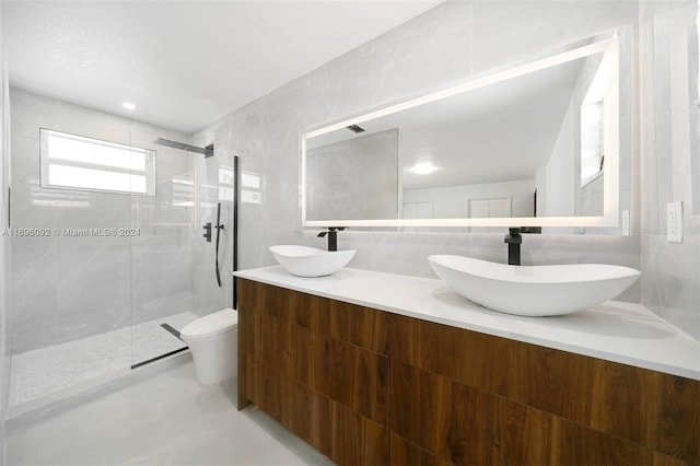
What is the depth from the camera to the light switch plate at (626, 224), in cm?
90.6
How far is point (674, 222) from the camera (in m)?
0.713
